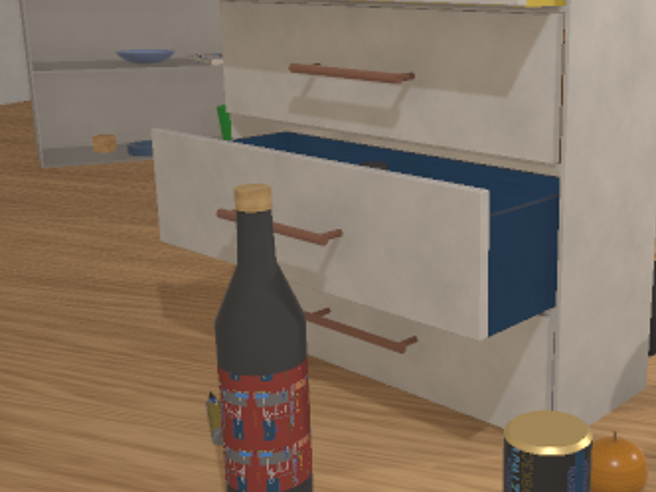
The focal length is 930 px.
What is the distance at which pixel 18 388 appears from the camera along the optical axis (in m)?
1.167

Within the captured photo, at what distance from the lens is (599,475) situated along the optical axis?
80.4cm

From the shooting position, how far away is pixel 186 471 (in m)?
0.950

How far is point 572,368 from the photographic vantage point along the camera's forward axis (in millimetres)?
931

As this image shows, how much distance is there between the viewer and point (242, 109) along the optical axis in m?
1.190

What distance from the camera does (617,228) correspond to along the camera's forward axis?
943 mm

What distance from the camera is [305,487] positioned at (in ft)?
2.753

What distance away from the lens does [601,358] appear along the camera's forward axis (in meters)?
0.970
